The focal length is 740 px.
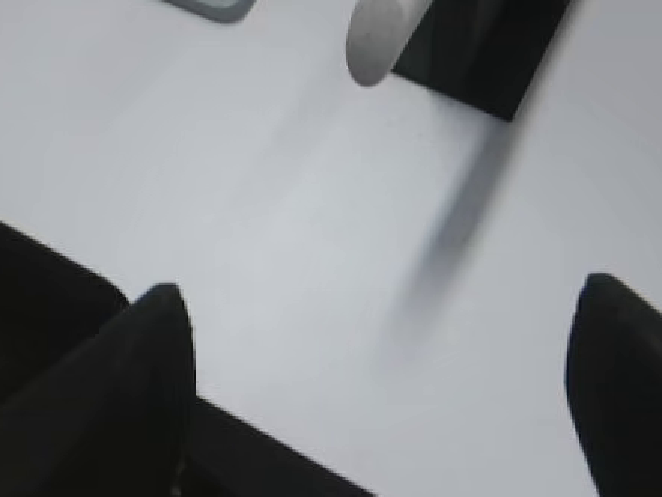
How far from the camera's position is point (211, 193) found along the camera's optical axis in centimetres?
37.5

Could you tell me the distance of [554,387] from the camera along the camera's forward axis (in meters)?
0.333

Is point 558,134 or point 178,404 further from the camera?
point 558,134

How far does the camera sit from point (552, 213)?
360 millimetres

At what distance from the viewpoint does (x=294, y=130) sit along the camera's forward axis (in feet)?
1.260

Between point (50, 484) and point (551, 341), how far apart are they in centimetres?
29.3

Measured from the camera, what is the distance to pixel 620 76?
38.3 centimetres

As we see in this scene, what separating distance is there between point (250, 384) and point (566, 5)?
0.860ft

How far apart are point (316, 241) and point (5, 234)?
0.152m

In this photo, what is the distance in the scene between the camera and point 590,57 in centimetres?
38.7

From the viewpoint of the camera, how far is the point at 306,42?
402 millimetres

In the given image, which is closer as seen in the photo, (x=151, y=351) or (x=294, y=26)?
(x=151, y=351)

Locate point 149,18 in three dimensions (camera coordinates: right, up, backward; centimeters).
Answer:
(-10.0, 12.7, -41.2)

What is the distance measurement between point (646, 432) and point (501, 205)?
278 millimetres

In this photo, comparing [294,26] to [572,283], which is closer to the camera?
[572,283]

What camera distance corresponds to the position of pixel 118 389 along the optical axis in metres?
0.094

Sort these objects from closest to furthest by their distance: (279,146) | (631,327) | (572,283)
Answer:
1. (631,327)
2. (572,283)
3. (279,146)

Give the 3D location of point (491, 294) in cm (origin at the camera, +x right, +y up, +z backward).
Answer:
(7.6, -2.2, -34.9)

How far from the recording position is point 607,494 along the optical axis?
108mm

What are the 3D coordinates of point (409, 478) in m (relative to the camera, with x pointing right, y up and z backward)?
(0.034, -0.098, -0.325)

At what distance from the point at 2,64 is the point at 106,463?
1.214 feet

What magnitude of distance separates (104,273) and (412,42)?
0.643ft

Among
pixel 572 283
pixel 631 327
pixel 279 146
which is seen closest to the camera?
pixel 631 327
